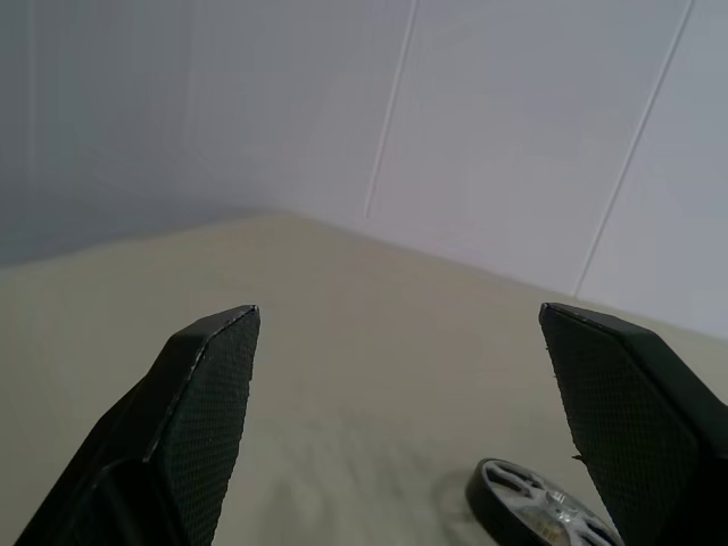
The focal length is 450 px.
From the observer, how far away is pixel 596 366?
0.080 metres

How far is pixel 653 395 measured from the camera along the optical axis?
2.56 inches

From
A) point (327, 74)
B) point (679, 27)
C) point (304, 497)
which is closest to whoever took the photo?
point (304, 497)

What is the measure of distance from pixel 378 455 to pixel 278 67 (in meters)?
0.799

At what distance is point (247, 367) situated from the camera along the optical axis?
95 mm

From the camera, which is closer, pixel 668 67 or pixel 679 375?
pixel 679 375

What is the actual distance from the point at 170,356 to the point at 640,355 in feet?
0.247

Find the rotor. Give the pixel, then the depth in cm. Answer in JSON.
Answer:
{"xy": [535, 520], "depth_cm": 19.9}

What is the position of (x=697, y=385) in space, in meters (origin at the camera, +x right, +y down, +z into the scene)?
(0.048, 0.016, 0.065)

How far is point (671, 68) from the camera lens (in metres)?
0.668

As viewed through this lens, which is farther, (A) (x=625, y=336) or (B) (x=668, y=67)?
(B) (x=668, y=67)

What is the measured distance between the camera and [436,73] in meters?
0.776

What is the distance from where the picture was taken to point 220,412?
0.254ft

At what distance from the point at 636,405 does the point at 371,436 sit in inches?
8.73

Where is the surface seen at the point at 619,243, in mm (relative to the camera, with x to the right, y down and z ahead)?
(411, -50, 726)

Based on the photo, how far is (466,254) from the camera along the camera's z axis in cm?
80.2

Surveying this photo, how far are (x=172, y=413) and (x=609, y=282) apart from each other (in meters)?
0.801

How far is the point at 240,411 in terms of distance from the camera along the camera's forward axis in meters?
0.090
